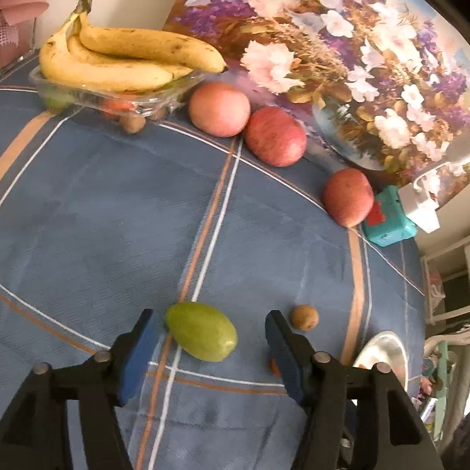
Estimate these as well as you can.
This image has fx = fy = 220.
How much jaw opening does the green mango require?
roughly 0.051 m
How far away does the green mango sit from the point where this was shot?
roughly 0.136 m
